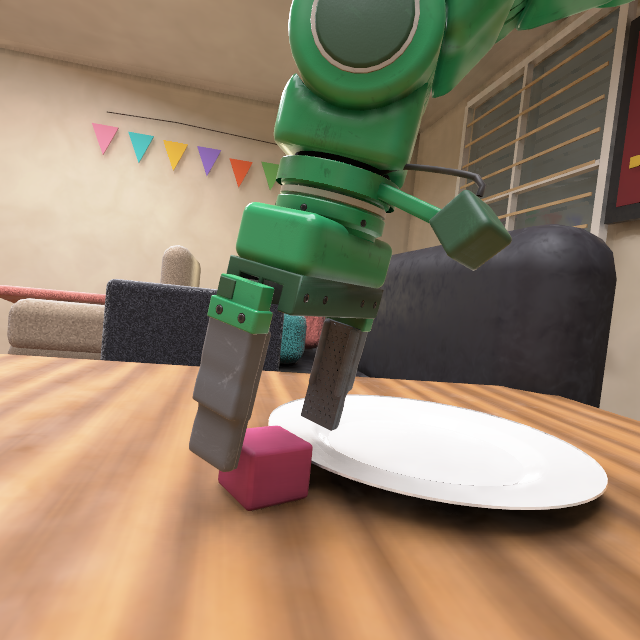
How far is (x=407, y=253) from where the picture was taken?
4.333ft

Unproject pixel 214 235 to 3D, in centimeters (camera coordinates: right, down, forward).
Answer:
(-101.1, -81.0, 414.6)

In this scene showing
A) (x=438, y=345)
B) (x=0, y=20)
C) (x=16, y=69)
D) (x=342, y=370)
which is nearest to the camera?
(x=342, y=370)

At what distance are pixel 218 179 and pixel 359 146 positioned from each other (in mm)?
4222

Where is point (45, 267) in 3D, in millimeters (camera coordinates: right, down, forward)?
(-2440, -467, 3845)

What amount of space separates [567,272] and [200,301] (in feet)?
2.621

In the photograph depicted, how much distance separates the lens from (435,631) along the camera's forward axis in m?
0.164

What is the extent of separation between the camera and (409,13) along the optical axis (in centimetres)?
19.1

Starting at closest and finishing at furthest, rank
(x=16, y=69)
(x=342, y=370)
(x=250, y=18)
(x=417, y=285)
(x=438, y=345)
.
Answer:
(x=342, y=370) < (x=438, y=345) < (x=417, y=285) < (x=250, y=18) < (x=16, y=69)

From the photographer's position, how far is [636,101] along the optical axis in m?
1.984

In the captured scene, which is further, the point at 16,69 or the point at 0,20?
the point at 16,69

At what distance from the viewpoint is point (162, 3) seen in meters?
2.860

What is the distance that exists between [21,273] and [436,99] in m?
3.942

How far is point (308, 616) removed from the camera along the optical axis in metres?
0.165

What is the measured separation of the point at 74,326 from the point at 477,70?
10.833ft

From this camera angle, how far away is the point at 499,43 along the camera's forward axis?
114.59 inches

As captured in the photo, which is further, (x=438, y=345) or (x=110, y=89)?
(x=110, y=89)

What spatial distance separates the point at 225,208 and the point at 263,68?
1243mm

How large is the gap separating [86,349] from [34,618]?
259.4 cm

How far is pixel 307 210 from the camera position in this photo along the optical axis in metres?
0.221

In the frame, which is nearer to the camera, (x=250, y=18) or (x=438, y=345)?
(x=438, y=345)

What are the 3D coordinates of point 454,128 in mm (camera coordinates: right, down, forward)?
(1190, -1694, 3827)

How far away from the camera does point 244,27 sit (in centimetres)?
302.7
